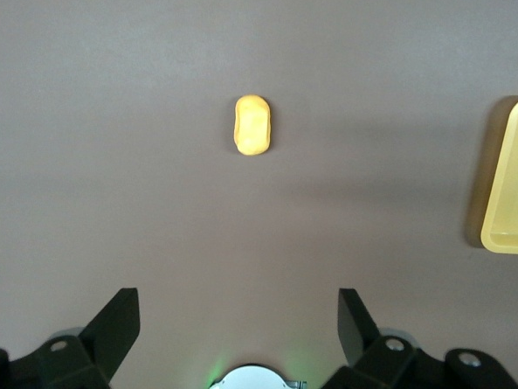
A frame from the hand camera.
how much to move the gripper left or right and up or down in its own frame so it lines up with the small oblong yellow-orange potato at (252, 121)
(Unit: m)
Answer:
The gripper should go 0.001 metres to the left and 0.122 metres up.
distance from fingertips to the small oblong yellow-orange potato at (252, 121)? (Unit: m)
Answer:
My estimate: 0.371 metres.
